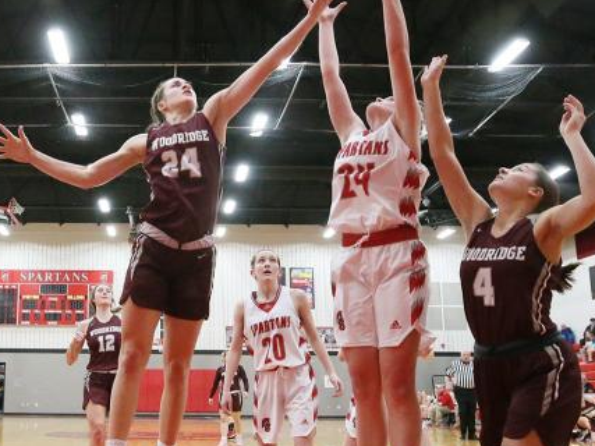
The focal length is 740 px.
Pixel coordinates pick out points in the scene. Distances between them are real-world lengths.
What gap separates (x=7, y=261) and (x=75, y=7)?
49.7ft

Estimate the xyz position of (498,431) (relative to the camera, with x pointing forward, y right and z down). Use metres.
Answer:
(3.69, 0.91, 0.98)

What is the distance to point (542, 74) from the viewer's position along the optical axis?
53.3ft

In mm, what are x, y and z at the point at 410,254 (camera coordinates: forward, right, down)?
(3801, 532, 155)

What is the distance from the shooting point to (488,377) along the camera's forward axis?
3.57m

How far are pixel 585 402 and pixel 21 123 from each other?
14547 millimetres

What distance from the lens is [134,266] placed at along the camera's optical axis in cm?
398

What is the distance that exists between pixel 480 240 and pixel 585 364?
21.4 metres

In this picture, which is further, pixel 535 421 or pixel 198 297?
pixel 198 297

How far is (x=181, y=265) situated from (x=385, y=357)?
3.77ft

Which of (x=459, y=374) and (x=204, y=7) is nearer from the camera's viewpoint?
(x=204, y=7)

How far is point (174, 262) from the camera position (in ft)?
13.0

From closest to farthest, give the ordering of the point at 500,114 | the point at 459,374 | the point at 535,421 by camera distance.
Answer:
1. the point at 535,421
2. the point at 500,114
3. the point at 459,374

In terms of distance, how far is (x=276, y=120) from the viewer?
17612 mm

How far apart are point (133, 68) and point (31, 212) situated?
45.2ft

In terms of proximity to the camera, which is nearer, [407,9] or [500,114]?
[407,9]

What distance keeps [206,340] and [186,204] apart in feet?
87.0

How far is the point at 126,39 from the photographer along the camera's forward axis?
1717 centimetres

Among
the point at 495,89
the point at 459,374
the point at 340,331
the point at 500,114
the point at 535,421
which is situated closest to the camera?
the point at 535,421

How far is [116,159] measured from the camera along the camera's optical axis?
4162 millimetres

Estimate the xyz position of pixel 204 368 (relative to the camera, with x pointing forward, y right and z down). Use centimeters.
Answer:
(2949, -379, 585)

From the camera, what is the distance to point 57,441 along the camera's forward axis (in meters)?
15.5

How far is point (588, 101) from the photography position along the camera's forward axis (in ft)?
57.6
